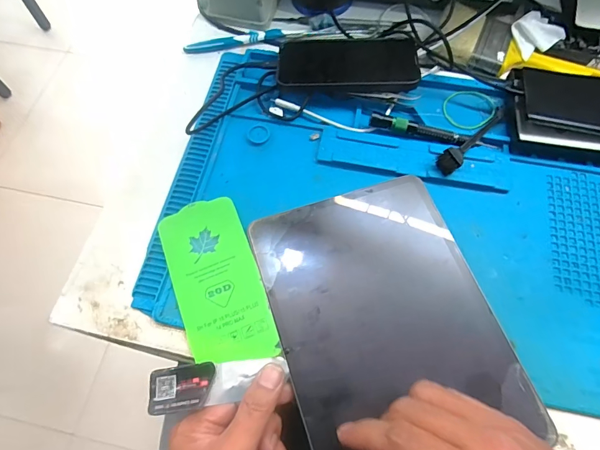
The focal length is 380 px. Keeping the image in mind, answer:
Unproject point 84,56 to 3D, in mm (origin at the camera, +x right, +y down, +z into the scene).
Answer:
(-839, -655, 1487)

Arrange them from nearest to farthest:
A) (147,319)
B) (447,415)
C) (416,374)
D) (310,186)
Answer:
1. (447,415)
2. (416,374)
3. (147,319)
4. (310,186)

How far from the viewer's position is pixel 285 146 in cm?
40.1

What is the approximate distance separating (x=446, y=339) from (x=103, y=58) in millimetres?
1622

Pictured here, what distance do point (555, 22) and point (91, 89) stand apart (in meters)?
1.38

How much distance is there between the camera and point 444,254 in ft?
1.13

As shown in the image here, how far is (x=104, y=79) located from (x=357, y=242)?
54.58 inches

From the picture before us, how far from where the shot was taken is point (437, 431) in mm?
212

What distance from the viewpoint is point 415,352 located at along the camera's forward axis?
0.31 metres

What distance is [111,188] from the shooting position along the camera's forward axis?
3.918 ft

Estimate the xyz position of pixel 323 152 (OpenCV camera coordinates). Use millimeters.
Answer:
(23, -74, 394)

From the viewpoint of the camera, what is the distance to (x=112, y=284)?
0.34 metres

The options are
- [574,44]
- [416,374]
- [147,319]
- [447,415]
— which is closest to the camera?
[447,415]

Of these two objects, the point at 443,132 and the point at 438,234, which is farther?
the point at 443,132

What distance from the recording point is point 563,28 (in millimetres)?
460

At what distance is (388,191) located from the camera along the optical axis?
1.232 feet

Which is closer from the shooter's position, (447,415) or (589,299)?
(447,415)

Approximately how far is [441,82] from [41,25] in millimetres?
1763

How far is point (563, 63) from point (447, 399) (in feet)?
1.35

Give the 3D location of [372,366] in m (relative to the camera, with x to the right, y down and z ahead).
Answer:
(0.057, 0.112, 0.305)

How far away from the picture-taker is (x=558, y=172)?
39.0 centimetres

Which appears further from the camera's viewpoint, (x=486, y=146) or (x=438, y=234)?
(x=486, y=146)

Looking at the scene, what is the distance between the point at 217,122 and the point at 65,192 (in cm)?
99.1
